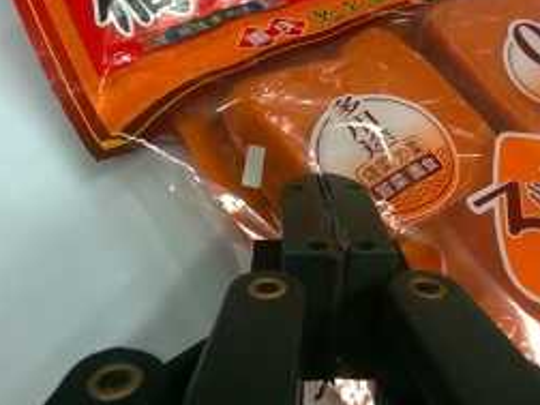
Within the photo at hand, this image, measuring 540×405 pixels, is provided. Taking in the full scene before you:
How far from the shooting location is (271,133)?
0.332ft

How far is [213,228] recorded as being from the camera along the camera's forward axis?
100mm

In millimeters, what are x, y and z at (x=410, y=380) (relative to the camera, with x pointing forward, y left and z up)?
(65, -20, -25)

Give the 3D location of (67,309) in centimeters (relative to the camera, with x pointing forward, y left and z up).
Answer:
(10.8, 4.7, -2.5)

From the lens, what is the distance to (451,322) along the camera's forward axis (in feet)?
0.21

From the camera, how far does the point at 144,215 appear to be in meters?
0.11

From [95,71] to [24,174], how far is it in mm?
33

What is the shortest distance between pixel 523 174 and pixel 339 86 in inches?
1.77

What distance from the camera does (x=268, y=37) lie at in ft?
0.40

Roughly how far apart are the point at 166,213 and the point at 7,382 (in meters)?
0.05

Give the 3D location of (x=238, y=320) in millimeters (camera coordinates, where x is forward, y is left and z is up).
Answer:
(65, 4, -16)

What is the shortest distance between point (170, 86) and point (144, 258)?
0.138 ft

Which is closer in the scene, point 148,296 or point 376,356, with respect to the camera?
point 376,356

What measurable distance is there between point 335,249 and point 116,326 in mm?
59

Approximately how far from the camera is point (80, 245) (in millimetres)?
115

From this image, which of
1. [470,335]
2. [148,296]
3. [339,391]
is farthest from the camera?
[148,296]

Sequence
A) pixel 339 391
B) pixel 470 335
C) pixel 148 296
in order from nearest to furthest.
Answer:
1. pixel 470 335
2. pixel 339 391
3. pixel 148 296

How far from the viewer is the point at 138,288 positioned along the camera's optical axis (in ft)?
0.37

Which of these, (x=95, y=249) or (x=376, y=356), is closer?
(x=376, y=356)

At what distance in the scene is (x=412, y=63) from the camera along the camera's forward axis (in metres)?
0.12

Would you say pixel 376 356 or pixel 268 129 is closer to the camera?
pixel 376 356

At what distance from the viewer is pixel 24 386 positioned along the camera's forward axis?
0.10m

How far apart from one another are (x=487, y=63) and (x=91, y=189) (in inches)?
4.17
